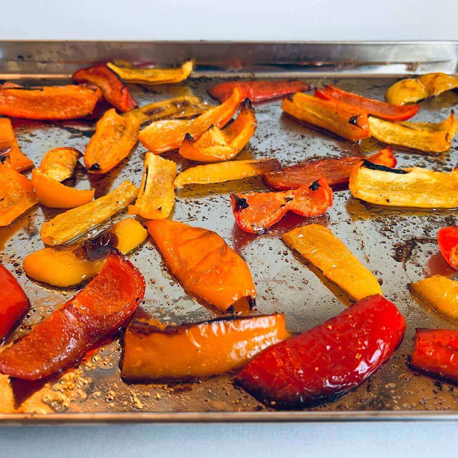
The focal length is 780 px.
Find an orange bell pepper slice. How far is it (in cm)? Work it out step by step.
Location: (196, 347)
Edges: (123, 360), (287, 331)
Span in pixels = sqrt((287 - 123)^2 + (360 - 331)^2) = 167 px
Actual span: about 8.4 cm
Depth = focal length * actual span / span in pixels = 780 * 8.4 / 167 = 39.2 cm
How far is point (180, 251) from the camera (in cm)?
45.9
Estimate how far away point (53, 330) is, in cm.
40.3
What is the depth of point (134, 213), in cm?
50.0
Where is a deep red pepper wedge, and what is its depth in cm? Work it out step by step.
Location: (326, 357)
Edges: (251, 394), (403, 318)
Span in pixels = sqrt((403 - 251)^2 + (394 - 318)^2) = 170 px
Actual span: about 8.6 cm
Depth = focal length * actual span / span in pixels = 780 * 8.6 / 170 = 39.5 cm
